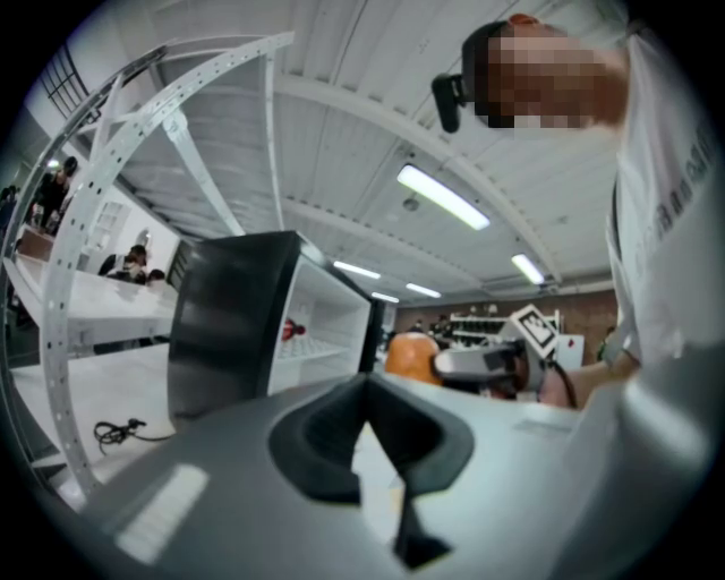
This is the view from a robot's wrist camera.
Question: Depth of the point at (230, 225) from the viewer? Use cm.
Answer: 58 centimeters

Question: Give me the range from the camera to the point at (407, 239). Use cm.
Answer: 315 centimeters

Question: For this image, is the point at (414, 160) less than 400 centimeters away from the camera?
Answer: yes

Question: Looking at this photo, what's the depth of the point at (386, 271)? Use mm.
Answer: 4655 millimeters

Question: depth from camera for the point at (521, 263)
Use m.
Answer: 2.15 meters

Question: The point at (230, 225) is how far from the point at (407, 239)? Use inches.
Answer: 118 inches

